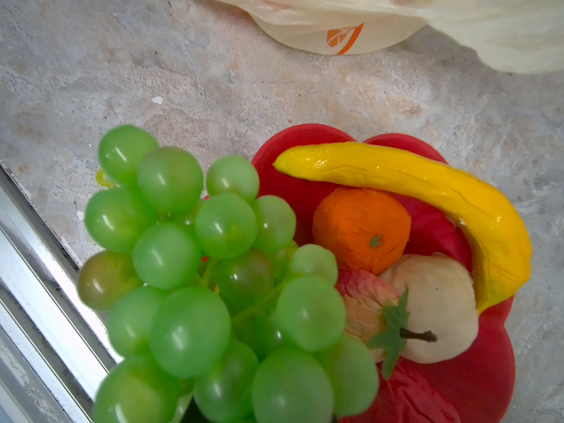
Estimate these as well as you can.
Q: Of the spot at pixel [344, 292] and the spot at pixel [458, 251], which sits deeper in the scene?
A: spot at pixel [458, 251]
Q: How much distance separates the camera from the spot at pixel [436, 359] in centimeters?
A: 16.1
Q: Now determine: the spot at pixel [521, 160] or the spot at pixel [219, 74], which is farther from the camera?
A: spot at pixel [521, 160]
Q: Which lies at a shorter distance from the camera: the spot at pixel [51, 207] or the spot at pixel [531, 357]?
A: spot at pixel [51, 207]
